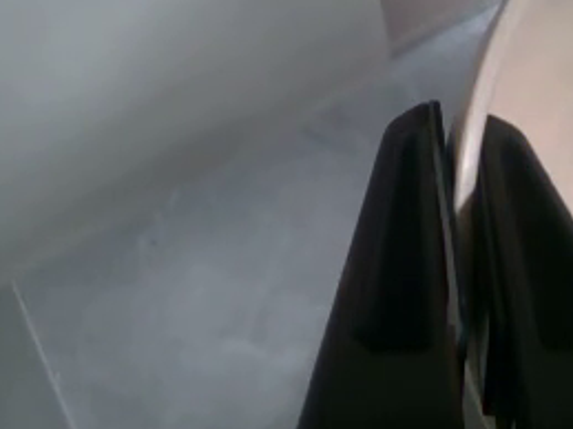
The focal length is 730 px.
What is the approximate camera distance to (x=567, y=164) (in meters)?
0.149

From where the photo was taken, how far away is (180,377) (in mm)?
733

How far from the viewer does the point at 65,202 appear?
601 millimetres

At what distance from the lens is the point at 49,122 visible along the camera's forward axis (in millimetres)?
456

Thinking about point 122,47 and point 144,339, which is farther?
point 144,339

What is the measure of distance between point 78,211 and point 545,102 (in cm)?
53.8

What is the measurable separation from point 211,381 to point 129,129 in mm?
305

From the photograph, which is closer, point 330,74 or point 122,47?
point 122,47

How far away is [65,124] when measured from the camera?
0.468m

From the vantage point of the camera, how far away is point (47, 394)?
73.2 cm

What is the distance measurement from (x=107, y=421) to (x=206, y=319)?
13.5 cm

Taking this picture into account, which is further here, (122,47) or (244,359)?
(244,359)

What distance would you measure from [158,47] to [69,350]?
1.376 ft

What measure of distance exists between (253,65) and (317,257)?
267 millimetres

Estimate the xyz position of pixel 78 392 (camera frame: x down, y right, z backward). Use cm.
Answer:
(17.0, -19.6, -74.7)

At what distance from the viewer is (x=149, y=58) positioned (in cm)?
43.1

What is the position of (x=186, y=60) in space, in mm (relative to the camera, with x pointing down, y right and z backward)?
(-95, -59, -455)

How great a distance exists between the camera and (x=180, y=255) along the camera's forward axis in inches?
29.17

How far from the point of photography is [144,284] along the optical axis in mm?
744

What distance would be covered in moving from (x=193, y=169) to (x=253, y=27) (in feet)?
0.810

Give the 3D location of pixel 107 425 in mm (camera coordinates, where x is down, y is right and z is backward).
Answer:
(201, -167, -742)
